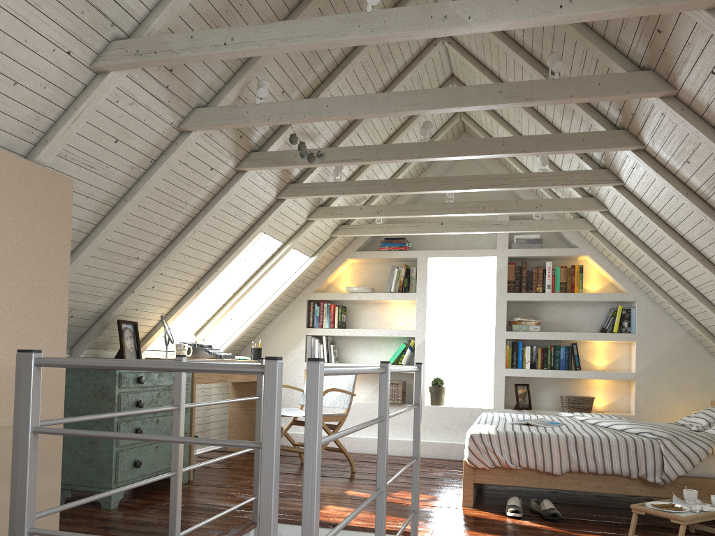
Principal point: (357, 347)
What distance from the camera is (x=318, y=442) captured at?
1.40m

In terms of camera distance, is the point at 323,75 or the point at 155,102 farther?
the point at 323,75

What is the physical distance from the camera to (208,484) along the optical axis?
3947 millimetres

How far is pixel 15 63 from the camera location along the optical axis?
6.75 feet

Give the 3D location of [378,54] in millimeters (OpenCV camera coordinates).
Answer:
(122, -1687, 3525)

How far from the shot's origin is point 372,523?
123 inches

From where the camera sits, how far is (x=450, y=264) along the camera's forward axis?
5.64 meters

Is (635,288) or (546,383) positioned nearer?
(635,288)

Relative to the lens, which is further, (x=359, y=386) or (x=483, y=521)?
(x=359, y=386)

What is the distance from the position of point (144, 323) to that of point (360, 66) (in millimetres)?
2130

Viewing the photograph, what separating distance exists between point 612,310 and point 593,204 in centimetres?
134

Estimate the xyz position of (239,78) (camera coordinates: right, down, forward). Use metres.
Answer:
(-0.54, -1.24, 2.82)

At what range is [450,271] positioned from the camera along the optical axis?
5.72 m

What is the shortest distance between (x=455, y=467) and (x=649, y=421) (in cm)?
148

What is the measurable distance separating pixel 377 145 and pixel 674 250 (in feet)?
6.31

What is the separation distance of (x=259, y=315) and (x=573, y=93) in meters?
3.49

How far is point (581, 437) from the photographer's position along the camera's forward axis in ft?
11.1

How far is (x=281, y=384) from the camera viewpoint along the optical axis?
1.37 meters

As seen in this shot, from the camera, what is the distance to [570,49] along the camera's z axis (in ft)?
8.89

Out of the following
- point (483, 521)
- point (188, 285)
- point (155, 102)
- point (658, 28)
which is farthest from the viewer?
point (188, 285)

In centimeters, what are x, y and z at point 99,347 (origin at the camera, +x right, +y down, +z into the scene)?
(-166, 0, 395)

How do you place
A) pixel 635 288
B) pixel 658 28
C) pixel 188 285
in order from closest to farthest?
pixel 658 28 → pixel 188 285 → pixel 635 288

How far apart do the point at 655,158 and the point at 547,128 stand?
876 millimetres
